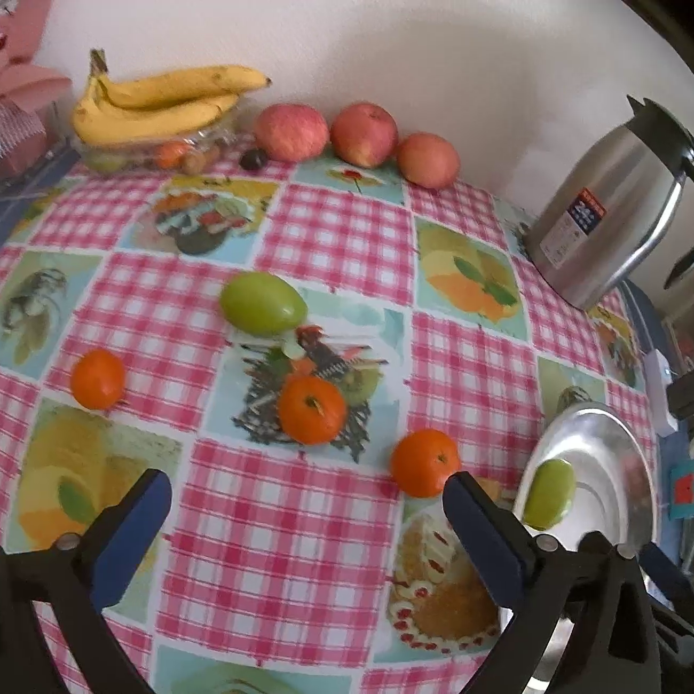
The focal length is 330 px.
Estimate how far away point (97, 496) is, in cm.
15.5
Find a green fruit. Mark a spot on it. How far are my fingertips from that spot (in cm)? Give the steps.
Where the fingertips would meet: pixel (303, 460), depth ≈ 13.1 cm
Green fruit: pixel (258, 302), depth ≈ 18.3 cm
Ahead = object depth − fingertip depth = 18.3 − 13.1 = 5.2 cm
Right of the fingertips ≈ -2.6 cm
Down from the fingertips ≈ -7.7 cm
Straight-line distance = √(ahead² + right² + down²) = √(5.2² + (-2.6)² + (-7.7)²) = 9.6 cm
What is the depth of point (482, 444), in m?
0.20
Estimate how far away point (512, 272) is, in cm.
27.1
